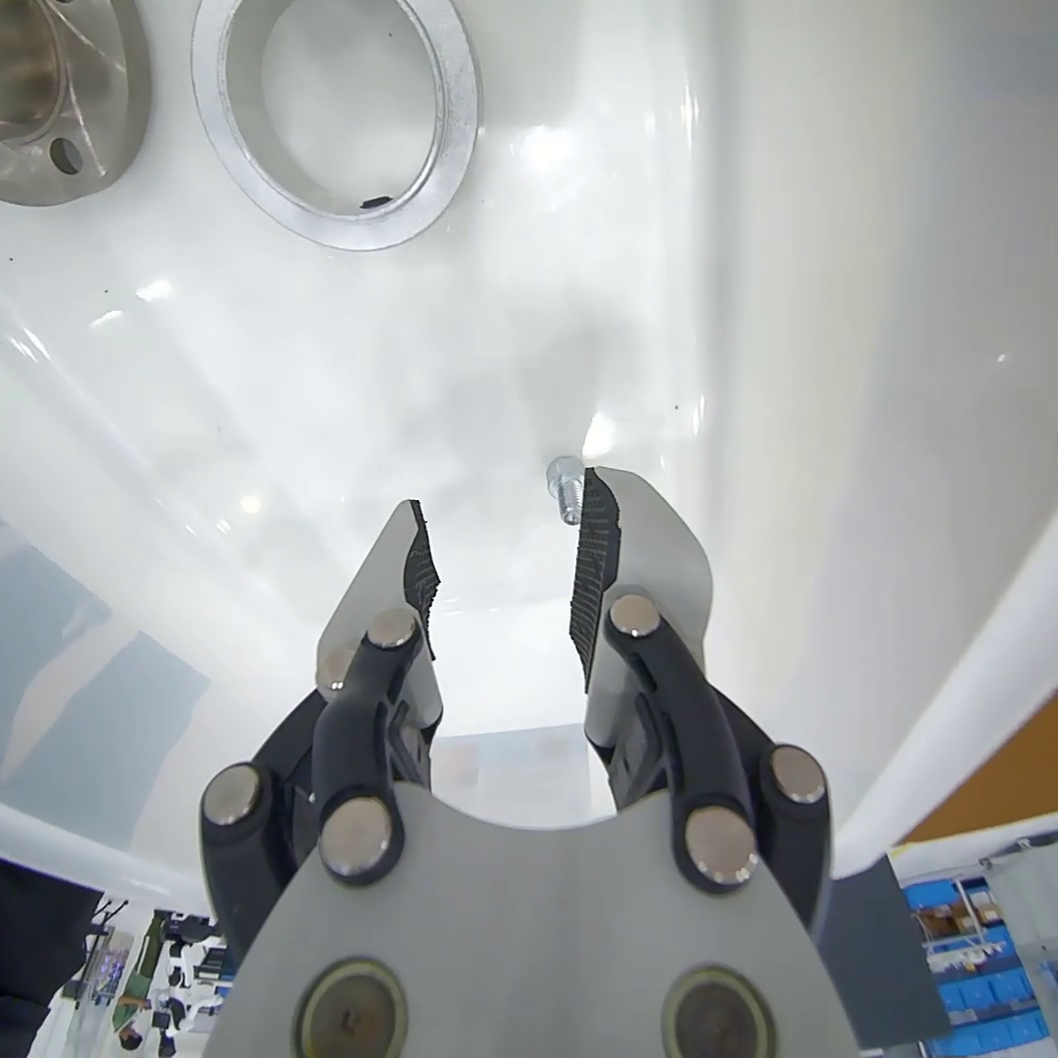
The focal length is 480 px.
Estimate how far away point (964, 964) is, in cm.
442.8
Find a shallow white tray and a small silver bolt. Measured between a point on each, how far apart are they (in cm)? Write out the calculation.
Shallow white tray: pixel (830, 401), depth ≈ 13.4 cm
Small silver bolt: pixel (565, 492), depth ≈ 14.5 cm
Gap across the image ≈ 8.0 cm
Depth gap = 14.5 − 13.4 = 1.1 cm
Distance = √(gap across the image² + depth gap²) = √(8.0² + 1.1²) = 8.1 cm
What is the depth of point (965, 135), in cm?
8.4
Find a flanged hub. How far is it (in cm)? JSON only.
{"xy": [38, 121], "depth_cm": 7.9}
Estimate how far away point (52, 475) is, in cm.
15.1
